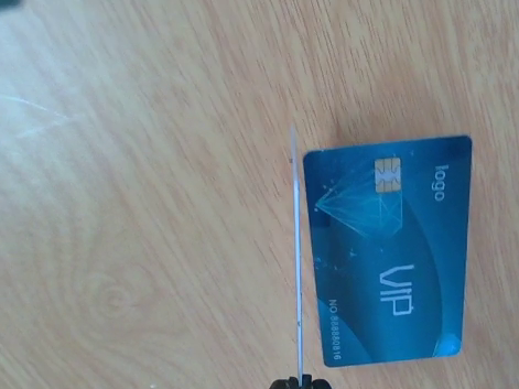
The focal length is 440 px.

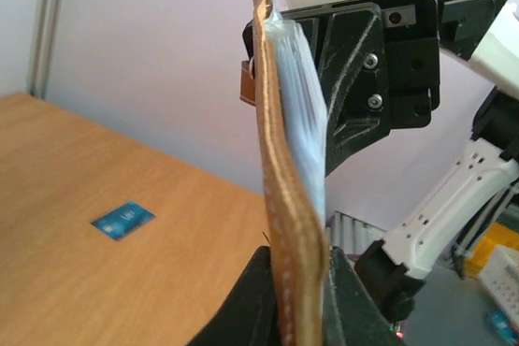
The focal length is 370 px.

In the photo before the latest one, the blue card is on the right.
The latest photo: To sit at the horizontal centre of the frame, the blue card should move right.
